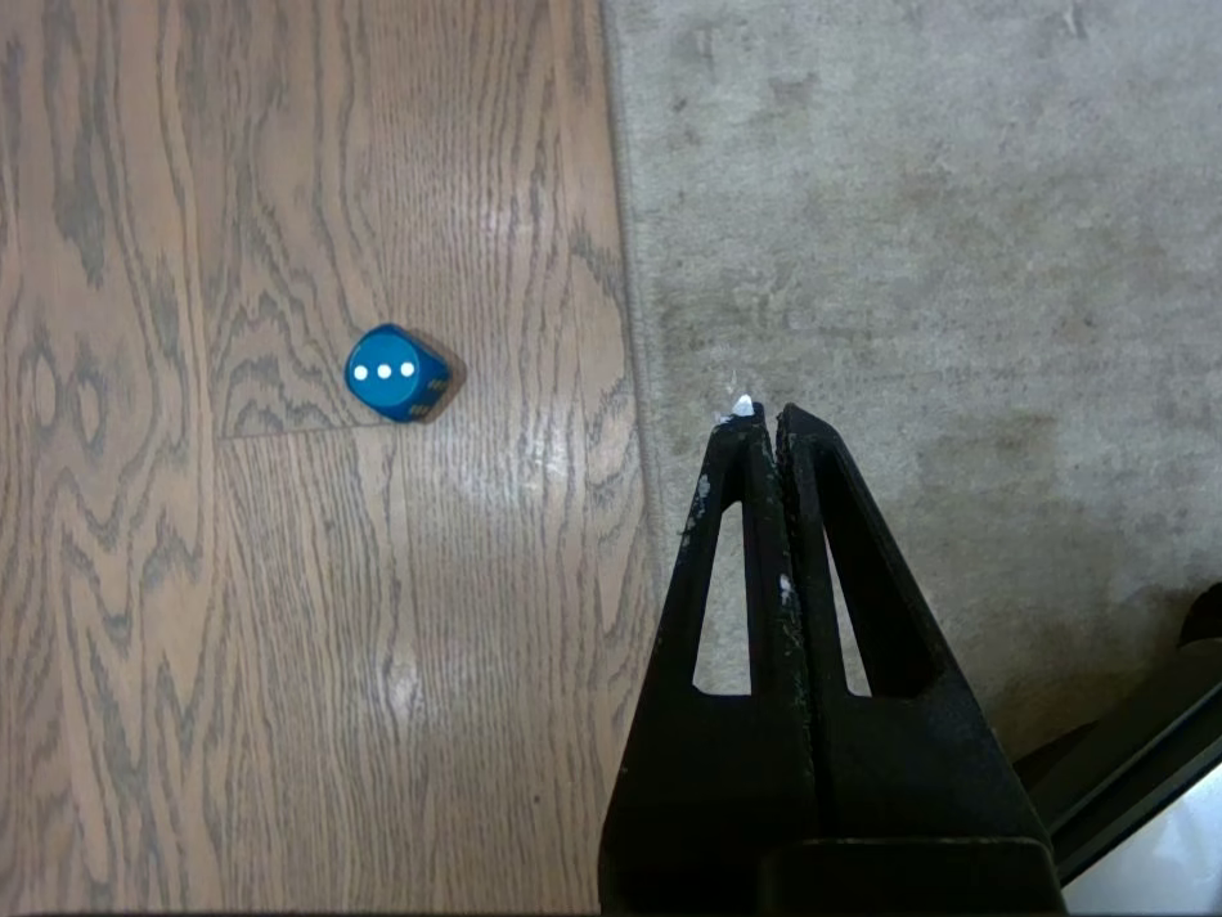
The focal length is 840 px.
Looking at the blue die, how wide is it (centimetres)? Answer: 5.9 cm.
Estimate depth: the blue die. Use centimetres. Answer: 51.6 cm.
